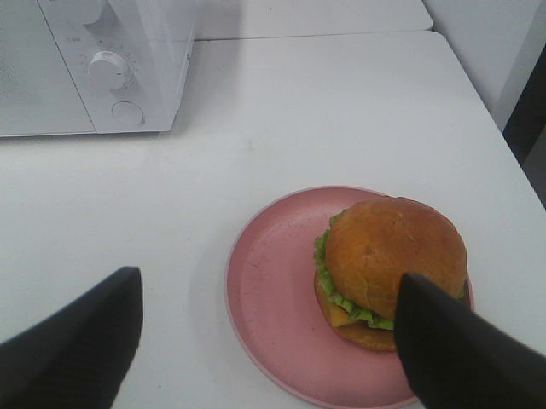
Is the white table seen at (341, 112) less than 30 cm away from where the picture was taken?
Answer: no
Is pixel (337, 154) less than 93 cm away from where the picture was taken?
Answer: yes
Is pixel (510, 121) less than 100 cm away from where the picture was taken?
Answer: yes
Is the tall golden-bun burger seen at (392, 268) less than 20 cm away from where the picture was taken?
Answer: no
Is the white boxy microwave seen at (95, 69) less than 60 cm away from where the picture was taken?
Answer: yes
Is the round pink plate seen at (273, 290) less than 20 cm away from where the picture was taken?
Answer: no
